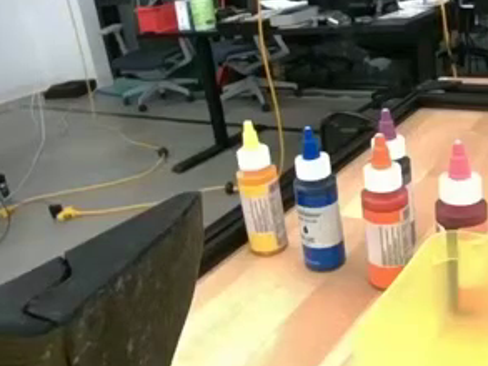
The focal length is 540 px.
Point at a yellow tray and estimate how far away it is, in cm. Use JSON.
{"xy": [457, 356], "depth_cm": 34.6}
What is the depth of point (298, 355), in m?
0.369
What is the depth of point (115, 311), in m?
0.066
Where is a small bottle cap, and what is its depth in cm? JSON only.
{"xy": [253, 153], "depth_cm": 47.7}
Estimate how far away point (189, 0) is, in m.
2.737
